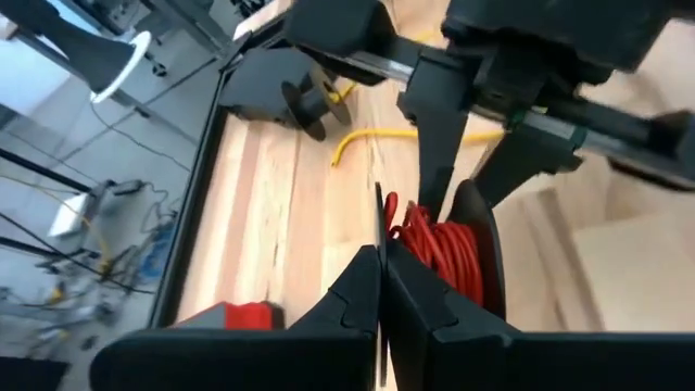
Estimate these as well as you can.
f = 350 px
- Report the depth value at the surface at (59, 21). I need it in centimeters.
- 133.1 cm
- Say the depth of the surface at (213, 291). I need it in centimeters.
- 34.6 cm
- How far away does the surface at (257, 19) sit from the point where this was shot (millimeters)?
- 592 mm
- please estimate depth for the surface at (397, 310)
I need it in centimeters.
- 8.0 cm
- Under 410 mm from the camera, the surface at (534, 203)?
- yes
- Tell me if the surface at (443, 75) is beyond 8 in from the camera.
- no
